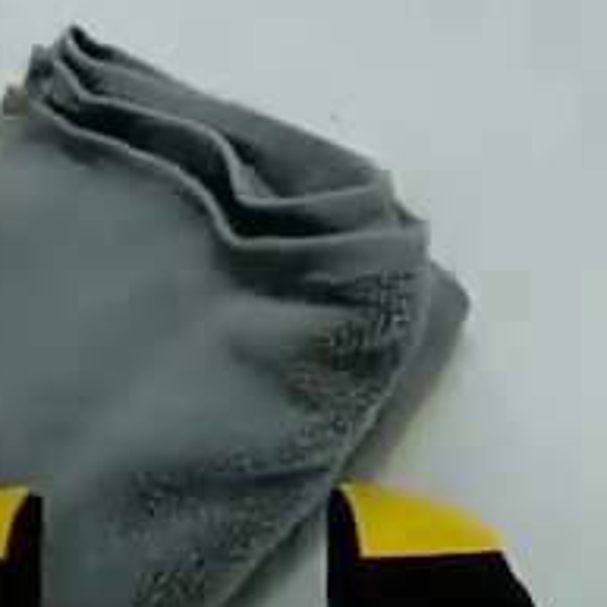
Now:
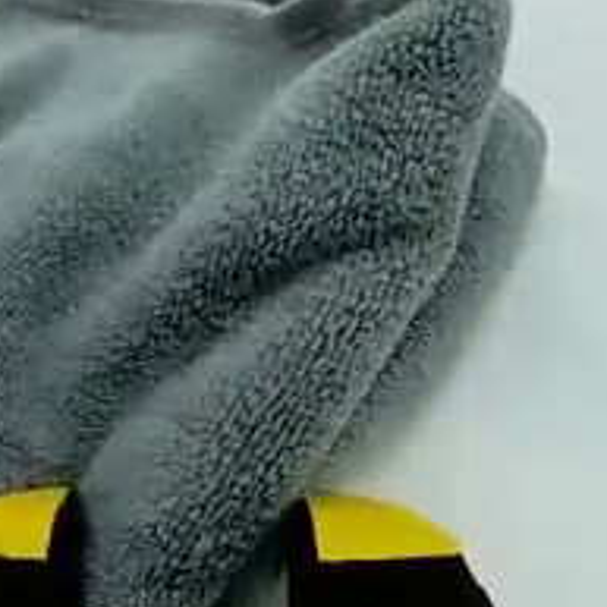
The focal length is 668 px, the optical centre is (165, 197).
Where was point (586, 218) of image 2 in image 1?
out of view
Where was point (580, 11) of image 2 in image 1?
out of view
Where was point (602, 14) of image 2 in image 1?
out of view
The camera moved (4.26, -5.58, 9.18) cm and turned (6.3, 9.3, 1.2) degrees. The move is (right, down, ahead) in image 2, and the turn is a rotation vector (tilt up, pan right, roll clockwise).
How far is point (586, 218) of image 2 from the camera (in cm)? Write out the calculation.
Match in image 1: out of view, so can't triangulate
Depth: about 14.9 cm
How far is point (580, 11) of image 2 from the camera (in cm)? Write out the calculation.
Match in image 1: out of view, so can't triangulate
Depth: about 19.7 cm
